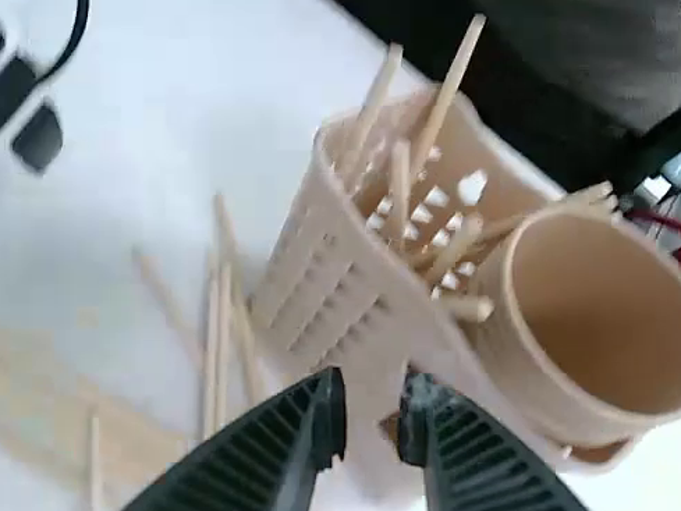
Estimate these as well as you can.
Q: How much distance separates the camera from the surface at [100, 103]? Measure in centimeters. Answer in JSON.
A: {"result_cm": 39}
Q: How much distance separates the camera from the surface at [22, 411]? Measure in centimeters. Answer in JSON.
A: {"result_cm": 29}
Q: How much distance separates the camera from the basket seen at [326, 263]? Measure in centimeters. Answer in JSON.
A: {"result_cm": 27}
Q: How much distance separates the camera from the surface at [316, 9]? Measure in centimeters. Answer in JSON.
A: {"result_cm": 50}
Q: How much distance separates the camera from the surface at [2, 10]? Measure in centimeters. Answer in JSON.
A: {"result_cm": 40}
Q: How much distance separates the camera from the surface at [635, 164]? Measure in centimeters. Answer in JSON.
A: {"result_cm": 63}
